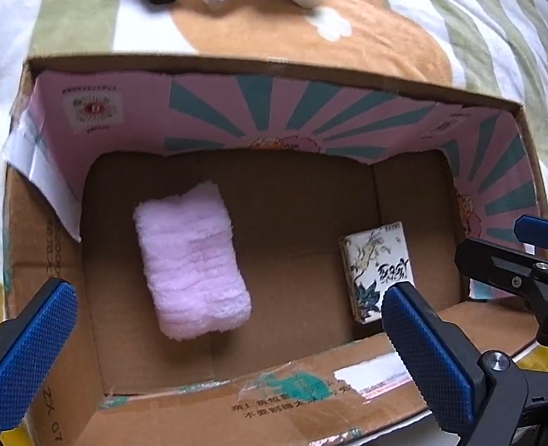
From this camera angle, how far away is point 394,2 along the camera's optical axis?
33.4 centimetres

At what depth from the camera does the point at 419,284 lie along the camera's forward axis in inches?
10.90

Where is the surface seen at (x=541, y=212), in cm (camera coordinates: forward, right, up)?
(21.5, 19.7, 0.1)

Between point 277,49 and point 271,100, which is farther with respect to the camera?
point 277,49

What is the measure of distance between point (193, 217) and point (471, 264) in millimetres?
144

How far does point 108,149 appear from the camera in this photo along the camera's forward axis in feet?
0.659

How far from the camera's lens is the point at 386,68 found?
298 millimetres

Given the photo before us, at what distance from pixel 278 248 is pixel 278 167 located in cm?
5.5

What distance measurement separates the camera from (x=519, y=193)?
0.232m

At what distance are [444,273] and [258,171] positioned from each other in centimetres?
18.0

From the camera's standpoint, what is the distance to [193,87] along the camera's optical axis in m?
0.156

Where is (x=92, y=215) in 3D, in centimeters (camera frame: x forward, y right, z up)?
(20.1, -10.8, 0.3)

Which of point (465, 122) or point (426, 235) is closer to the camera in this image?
point (465, 122)

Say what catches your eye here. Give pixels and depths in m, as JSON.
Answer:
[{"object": "open cardboard box", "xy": [230, 397], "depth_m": 0.179}, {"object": "white printed packet", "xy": [378, 274], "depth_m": 0.246}, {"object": "folded pink towel", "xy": [192, 260], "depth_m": 0.188}]

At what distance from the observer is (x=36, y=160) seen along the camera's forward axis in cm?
12.6

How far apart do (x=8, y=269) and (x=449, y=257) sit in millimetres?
308

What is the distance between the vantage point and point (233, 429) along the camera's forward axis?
14.9cm

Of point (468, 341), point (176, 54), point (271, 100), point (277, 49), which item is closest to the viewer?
point (468, 341)
